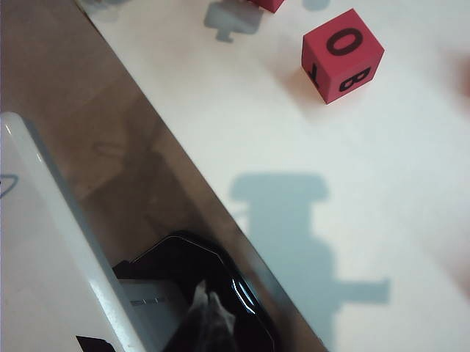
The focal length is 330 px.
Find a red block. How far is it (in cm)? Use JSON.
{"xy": [341, 51], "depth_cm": 28.6}
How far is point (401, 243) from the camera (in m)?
0.292
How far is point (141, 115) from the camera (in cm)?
119.6
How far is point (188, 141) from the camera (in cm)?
34.7
